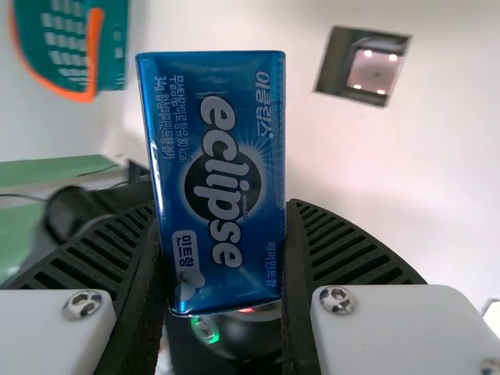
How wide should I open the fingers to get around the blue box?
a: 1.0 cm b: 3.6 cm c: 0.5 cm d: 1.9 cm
b
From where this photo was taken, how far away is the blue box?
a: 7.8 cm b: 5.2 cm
a
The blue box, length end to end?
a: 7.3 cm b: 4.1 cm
a
